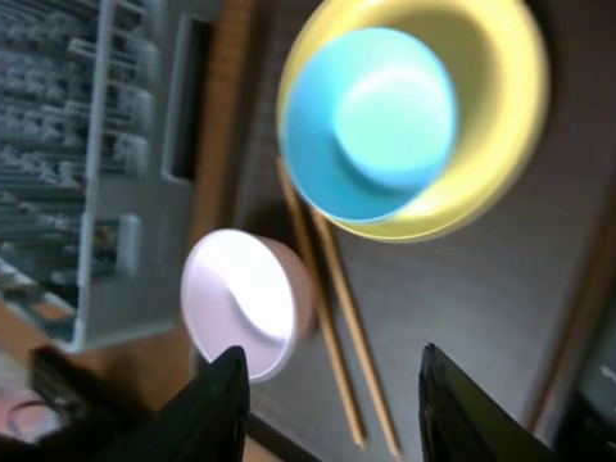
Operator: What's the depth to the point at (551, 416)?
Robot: The camera is 0.249 meters from the point at (551, 416).
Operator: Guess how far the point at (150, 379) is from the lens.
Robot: It's about 0.490 meters away.
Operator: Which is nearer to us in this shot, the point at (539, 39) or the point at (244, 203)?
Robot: The point at (539, 39), it seems.
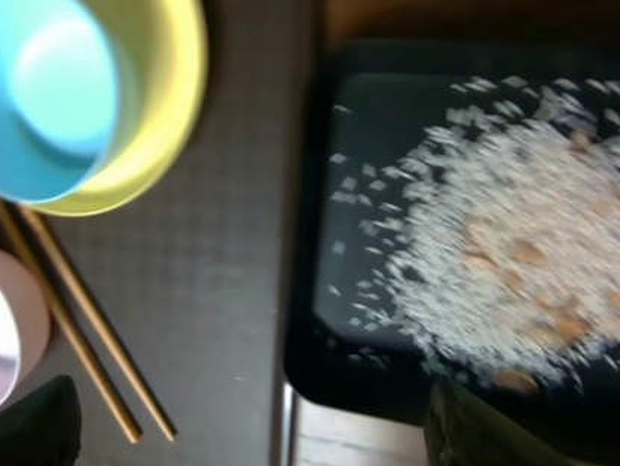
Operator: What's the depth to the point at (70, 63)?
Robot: The camera is 0.286 meters from the point at (70, 63).
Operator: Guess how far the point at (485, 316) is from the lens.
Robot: It's about 0.274 meters away.
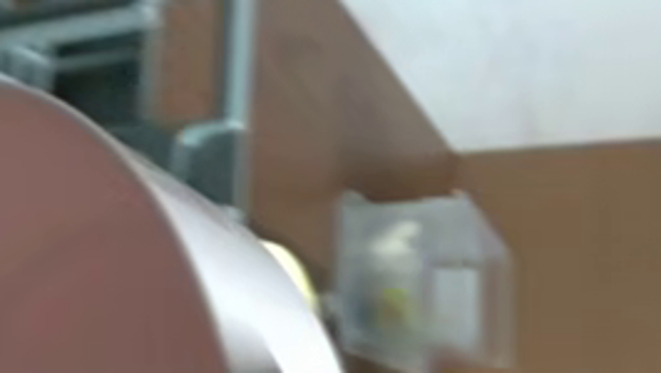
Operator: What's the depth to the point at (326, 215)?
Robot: The camera is 0.681 meters from the point at (326, 215).
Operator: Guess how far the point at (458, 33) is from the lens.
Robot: It's about 0.846 meters away.
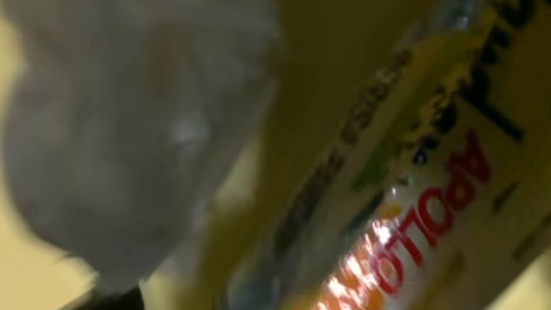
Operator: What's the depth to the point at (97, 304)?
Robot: The camera is 0.089 meters from the point at (97, 304).
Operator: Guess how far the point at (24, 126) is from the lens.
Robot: It's about 0.109 meters away.
